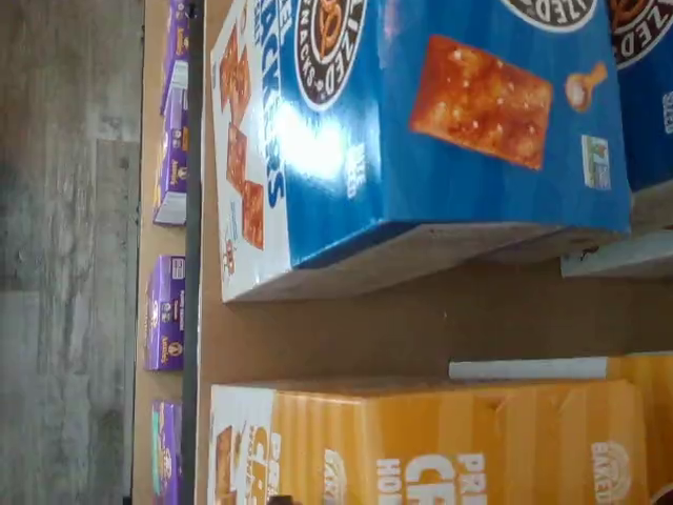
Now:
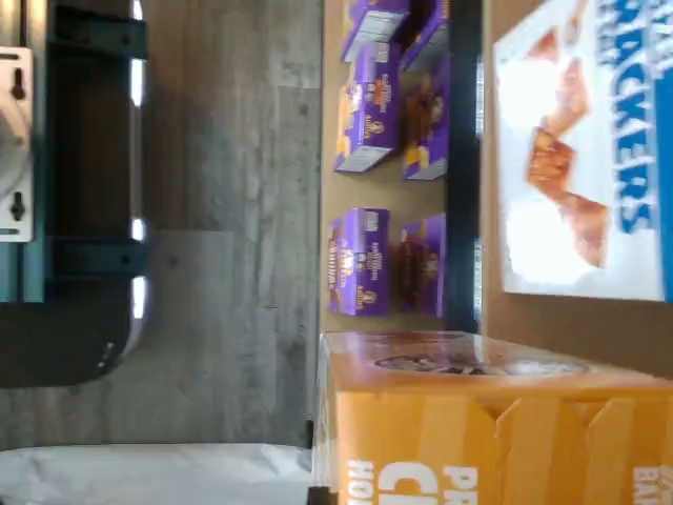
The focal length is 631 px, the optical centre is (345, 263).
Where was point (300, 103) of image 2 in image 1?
[120, 156]
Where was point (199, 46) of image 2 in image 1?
[7, 97]
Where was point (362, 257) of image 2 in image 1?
[167, 306]
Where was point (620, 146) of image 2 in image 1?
[266, 122]
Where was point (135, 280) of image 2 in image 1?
out of view
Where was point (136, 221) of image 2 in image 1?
out of view
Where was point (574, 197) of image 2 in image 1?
[247, 184]
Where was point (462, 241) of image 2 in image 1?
[194, 256]
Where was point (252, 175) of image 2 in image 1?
[64, 229]
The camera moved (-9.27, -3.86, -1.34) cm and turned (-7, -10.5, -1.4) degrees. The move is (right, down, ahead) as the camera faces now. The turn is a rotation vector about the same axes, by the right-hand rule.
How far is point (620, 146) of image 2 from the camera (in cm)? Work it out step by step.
Same point in image 1: (266, 122)
Lens distortion: small
Without the rotation = (266, 122) rotated by (7, 10.5, 1.4) degrees = (386, 39)
Shift in x = 386 - 620 = -234 px
Pixels from centre = 386 - 345 = 41 px
Depth = (focal length * move right - pixels from centre * move ahead) / shift = (631 * (-9.27) - 41 * (-1.34)) / (-234) = (-5849.37 - (-54.94)) / (-234) = -5794.43 / (-234) = 24.8 cm
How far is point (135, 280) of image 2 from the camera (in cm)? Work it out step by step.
Same point in image 1: out of view, so can't triangulate
Estimated depth ~ 70.2 cm
